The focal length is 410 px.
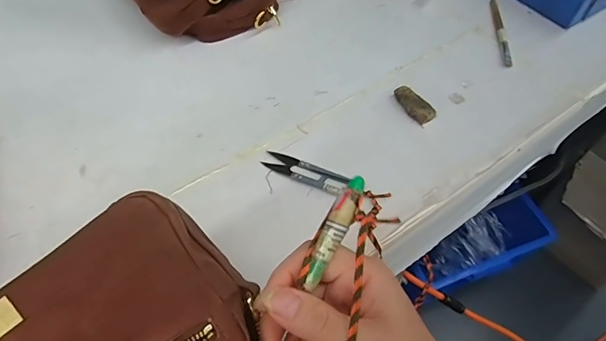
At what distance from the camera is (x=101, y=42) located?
1.674 feet

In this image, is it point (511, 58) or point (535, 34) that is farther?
point (535, 34)

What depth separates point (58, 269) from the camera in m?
0.206

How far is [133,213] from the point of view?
22.6 cm

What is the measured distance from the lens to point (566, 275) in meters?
1.181

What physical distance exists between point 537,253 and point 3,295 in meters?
1.301

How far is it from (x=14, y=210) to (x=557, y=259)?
4.215ft

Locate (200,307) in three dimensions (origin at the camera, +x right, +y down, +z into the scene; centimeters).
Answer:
(-5.1, 6.8, 21.0)

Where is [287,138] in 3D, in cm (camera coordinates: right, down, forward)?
(-1.5, -3.3, 42.9)

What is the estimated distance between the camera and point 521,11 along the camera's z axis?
54.5 centimetres

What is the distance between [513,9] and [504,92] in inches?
6.42

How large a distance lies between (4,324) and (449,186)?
0.339 meters

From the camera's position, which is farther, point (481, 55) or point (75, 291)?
point (481, 55)

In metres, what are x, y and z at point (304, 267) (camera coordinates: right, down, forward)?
(0.001, 0.053, 0.227)

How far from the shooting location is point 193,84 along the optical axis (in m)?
0.467

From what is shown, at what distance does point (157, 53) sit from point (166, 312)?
0.371m

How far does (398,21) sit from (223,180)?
320mm

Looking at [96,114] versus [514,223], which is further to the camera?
[514,223]

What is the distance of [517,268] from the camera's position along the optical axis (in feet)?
4.078

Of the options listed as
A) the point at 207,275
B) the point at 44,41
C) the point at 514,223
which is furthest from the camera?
the point at 514,223

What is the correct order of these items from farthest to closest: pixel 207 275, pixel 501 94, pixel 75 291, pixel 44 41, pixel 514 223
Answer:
pixel 514 223 > pixel 44 41 > pixel 501 94 > pixel 207 275 > pixel 75 291

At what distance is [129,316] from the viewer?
0.648 ft

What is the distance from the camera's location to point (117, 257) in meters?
0.210
